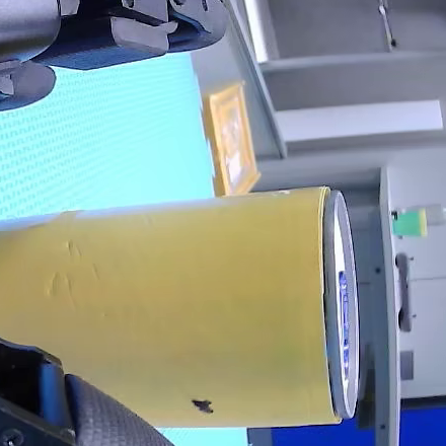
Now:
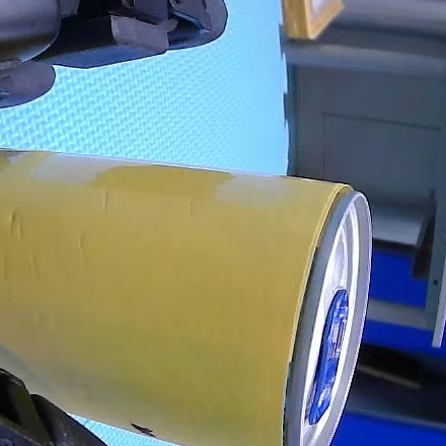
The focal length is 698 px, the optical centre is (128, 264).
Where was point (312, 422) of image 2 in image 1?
[342, 365]
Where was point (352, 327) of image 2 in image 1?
[350, 315]
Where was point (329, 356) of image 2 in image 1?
[343, 315]
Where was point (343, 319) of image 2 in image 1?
[345, 294]
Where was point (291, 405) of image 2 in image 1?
[328, 333]
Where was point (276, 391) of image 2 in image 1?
[315, 322]
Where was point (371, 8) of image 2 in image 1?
[288, 172]
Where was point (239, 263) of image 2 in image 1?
[267, 234]
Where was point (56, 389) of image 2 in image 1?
[120, 387]
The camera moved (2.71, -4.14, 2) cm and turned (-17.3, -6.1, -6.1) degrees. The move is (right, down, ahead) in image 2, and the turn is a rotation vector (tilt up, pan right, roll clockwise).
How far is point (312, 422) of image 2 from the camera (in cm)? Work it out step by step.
In image 1: (342, 365)
Lens distortion: too large to triangulate
Depth ≈ 11.2 cm
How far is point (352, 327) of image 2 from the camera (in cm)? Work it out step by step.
In image 1: (350, 315)
Lens distortion: too large to triangulate
Depth ≈ 13.2 cm
